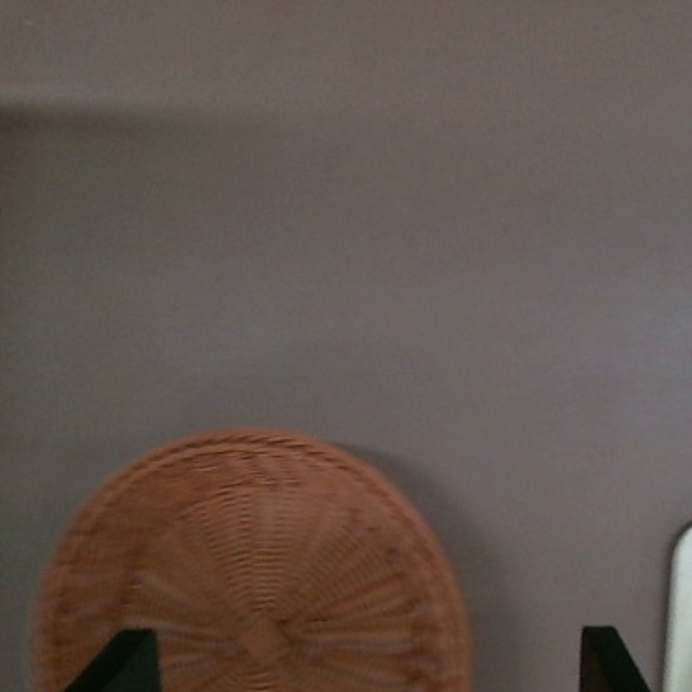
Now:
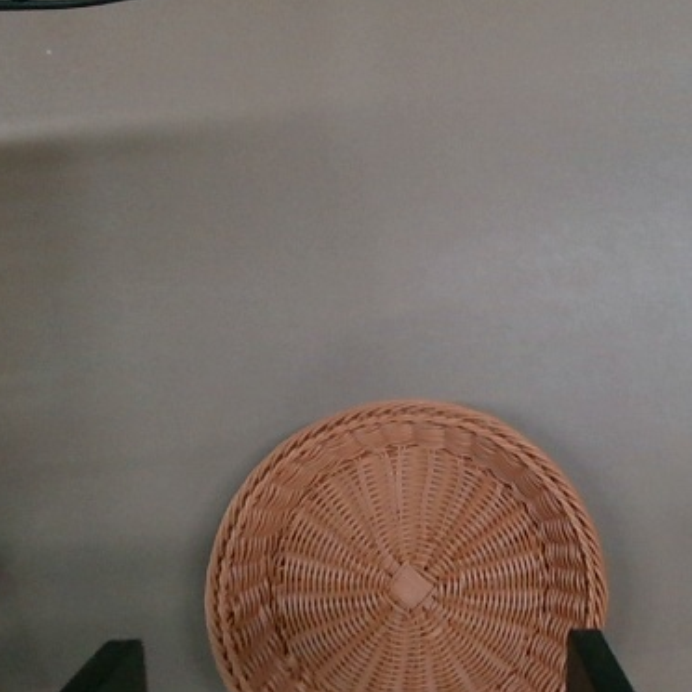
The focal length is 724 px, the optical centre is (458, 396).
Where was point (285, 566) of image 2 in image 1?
[138, 586]
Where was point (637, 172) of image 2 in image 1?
[606, 227]
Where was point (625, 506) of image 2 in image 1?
[525, 603]
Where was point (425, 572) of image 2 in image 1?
[282, 625]
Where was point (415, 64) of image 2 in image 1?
[384, 78]
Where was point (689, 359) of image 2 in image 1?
[630, 449]
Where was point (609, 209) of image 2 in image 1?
[567, 263]
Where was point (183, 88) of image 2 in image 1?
[147, 74]
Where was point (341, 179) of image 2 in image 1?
[283, 188]
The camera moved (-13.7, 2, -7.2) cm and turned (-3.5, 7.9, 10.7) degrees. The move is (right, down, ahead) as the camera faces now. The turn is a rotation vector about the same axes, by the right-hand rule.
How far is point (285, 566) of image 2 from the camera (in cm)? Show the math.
Same point in image 1: (138, 586)
Lens distortion: small
With the camera's turn undone = (138, 586) rotated by (3.5, -7.9, -10.7) degrees = (58, 620)
Shift in x = 58 - 285 = -227 px
Pixels from centre = 58 - 458 = -400 px
Depth = (focal length * move right - pixels from centre * move ahead) / shift = (724 * (-13.7) - (-400) * (-7.2)) / (-227) = (-9918.8 - 2880) / (-227) = -12798.8 / (-227) = 56.4 cm
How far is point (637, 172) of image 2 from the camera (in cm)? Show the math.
Same point in image 1: (606, 227)
Lens distortion: small
With the camera's turn undone = (606, 227) rotated by (3.5, -7.9, -10.7) degrees = (469, 167)
Shift in x = 469 - 637 = -168 px
Pixels from centre = 469 - 458 = 11 px
Depth = (focal length * move right - pixels from centre * move ahead) / shift = (724 * (-13.7) - 11 * (-7.2)) / (-168) = (-9918.8 - (-79.2)) / (-168) = -9839.6 / (-168) = 58.6 cm
